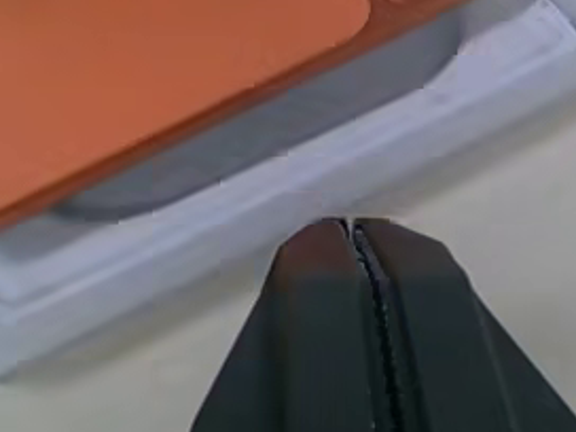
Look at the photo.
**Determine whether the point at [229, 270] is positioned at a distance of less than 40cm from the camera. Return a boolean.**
True

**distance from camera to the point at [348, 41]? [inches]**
7.9

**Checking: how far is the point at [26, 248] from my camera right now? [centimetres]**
20.2

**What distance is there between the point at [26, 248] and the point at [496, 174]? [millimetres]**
117

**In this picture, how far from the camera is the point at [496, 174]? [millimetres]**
210

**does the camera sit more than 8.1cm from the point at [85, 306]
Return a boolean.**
True

